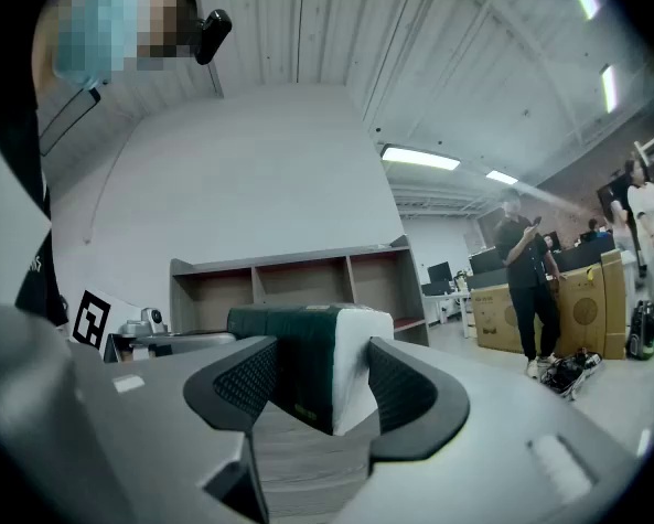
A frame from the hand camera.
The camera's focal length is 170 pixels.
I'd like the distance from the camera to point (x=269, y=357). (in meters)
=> 0.086 meters
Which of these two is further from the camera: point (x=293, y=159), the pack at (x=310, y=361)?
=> point (x=293, y=159)
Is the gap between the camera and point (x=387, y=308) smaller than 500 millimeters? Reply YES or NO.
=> NO
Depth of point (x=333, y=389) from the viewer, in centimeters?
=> 7.4 centimeters
